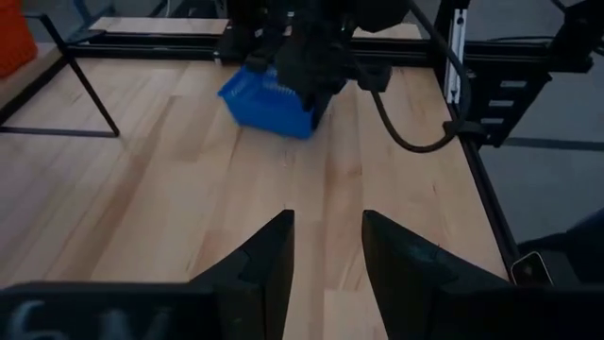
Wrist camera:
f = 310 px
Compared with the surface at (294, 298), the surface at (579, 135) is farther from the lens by 58.9 inches.
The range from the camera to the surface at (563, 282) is 10.7 inches.
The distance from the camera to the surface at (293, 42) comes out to 13.4 inches.
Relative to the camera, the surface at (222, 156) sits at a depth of 17.8 inches.
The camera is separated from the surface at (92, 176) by 16.8 inches.
